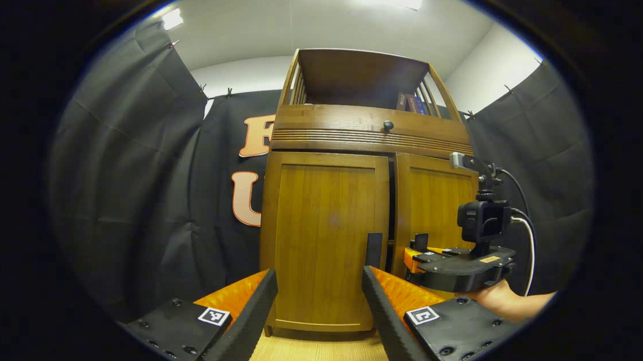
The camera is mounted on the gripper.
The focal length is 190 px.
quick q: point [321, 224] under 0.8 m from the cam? yes
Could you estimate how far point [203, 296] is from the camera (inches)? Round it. 26
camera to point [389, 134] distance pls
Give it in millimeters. 426
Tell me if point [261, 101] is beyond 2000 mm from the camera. no
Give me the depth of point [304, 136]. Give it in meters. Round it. 0.43
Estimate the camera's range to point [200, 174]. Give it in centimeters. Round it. 91
